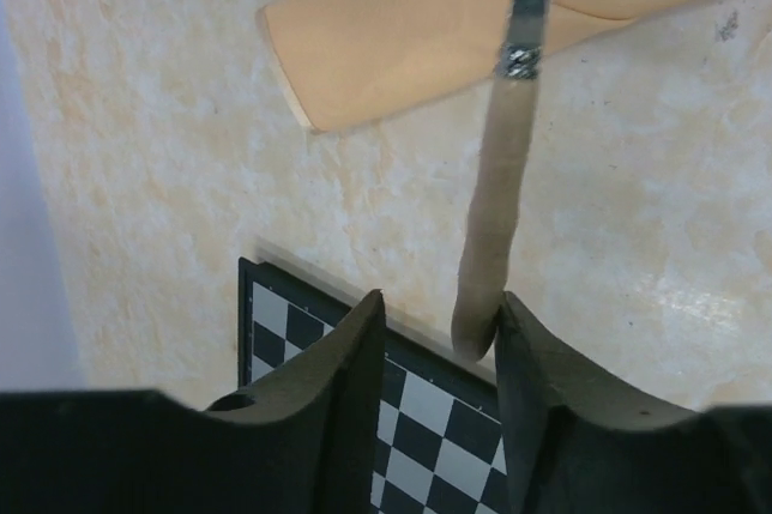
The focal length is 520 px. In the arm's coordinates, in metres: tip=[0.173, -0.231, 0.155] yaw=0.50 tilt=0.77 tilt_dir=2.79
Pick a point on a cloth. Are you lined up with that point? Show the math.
Cloth: at (385, 32)
Going straight down, the gripper lands at: (589, 203)
Gap right in the picture ≈ -0.104 m
Gap up in the picture ≈ 0.081 m
Picture right, in the arm's axes = (cos(yaw), sin(yaw)) = (cos(0.50), sin(0.50)) = (0.878, 0.479)
Picture up, in the arm's axes = (-sin(yaw), cos(yaw)) = (-0.479, 0.878)
Move = gap right · picture right + gap up · picture up = -0.104 · (0.878, 0.479) + 0.081 · (-0.479, 0.878) = (-0.130, 0.021) m
Target = tip + move = (0.173, -0.231) + (-0.130, 0.021) = (0.043, -0.210) m
Length of the move = √((-0.130)² + 0.021²) = 0.132 m
Lined up (within 0.02 m)? 0.132 ≥ 0.02, so no
